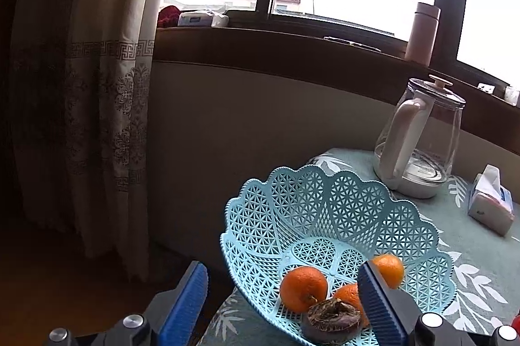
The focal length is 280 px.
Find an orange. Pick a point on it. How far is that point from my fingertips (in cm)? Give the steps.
Where the fingertips would meet: pixel (279, 268), depth ≈ 13.1 cm
Orange: pixel (304, 285), depth ≈ 20.5 cm
Ahead = object depth - fingertip depth = 20.5 - 13.1 = 7.4 cm
Right of the fingertips ≈ 1.9 cm
Down from the fingertips ≈ 3.4 cm
Straight-line distance = √(ahead² + right² + down²) = √(7.4² + 1.9² + 3.4²) = 8.4 cm
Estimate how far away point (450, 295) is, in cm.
19.7
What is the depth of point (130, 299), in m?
0.93
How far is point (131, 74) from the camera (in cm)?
64.0
